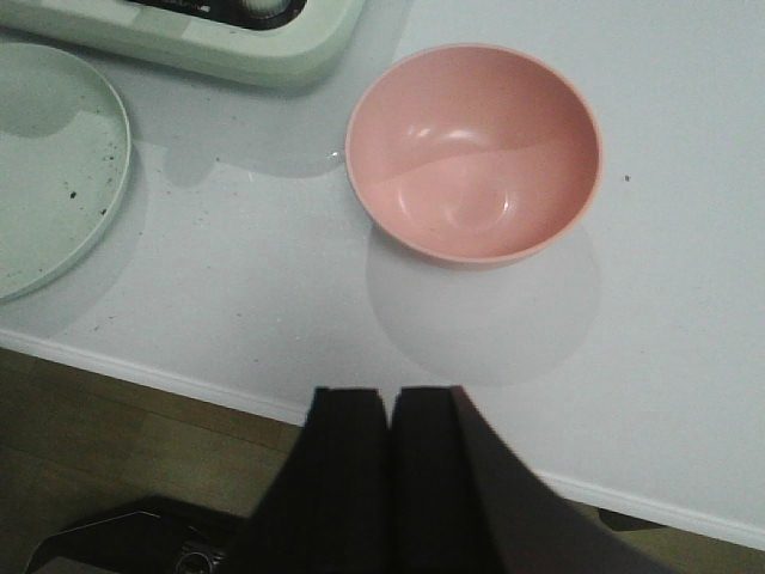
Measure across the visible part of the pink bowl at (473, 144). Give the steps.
True span: about 13.3 cm
Opposite edges: (347, 154), (599, 154)
Span in the image = 599 - 347 = 252 px
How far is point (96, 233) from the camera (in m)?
0.339
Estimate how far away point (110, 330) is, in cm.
33.9
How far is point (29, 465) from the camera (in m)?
1.061
